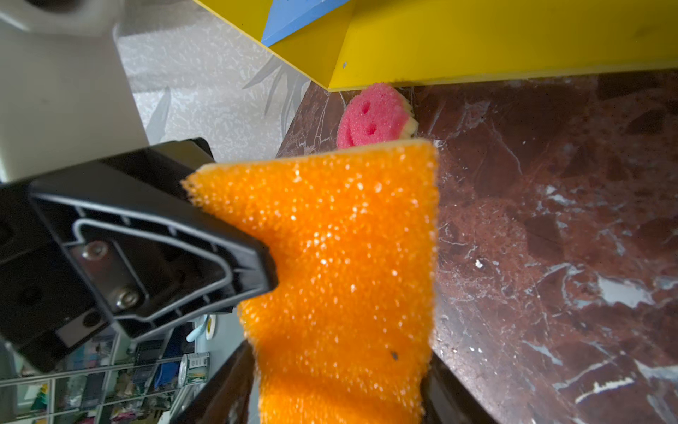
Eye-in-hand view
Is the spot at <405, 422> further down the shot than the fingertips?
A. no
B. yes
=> B. yes
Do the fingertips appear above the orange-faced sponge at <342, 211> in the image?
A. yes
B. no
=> B. no
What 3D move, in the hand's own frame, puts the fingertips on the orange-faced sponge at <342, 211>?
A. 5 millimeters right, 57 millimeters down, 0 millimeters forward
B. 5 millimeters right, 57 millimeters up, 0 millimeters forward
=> B. 5 millimeters right, 57 millimeters up, 0 millimeters forward
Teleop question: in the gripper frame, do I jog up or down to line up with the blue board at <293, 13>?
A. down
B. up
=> B. up
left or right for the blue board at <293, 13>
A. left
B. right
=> A. left
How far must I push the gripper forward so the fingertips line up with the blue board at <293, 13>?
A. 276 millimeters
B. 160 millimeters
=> A. 276 millimeters
